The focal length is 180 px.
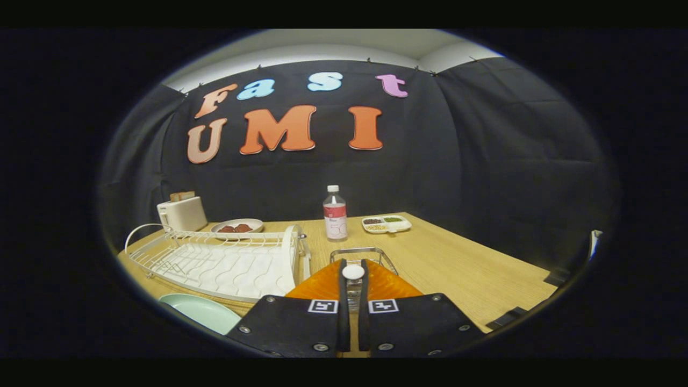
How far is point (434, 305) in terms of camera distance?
0.060 metres

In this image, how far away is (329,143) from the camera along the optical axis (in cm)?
70.2

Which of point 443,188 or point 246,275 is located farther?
point 443,188

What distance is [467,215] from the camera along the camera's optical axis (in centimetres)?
78.3

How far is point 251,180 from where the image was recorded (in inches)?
26.88

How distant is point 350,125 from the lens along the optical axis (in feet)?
2.299

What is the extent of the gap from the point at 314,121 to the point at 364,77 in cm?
39.0

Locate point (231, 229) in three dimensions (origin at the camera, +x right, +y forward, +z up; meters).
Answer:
(-0.413, 0.524, -0.117)

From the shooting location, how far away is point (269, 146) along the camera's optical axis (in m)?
0.667

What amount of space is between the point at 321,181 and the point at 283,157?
20.0 centimetres

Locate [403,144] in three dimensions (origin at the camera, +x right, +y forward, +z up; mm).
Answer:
(257, 748, 296)

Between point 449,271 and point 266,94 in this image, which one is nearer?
point 449,271

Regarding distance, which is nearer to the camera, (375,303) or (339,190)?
(375,303)

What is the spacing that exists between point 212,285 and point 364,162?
71.5 cm

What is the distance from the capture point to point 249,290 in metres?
0.223

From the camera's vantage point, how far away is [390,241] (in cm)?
46.5

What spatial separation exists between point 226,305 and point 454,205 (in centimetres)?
101.2

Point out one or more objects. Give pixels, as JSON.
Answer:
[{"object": "wire basket", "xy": [363, 252]}, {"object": "pale green plate", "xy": [201, 312]}, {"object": "white-tipped spoon", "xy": [353, 279]}, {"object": "white wire dish rack", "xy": [226, 260]}]
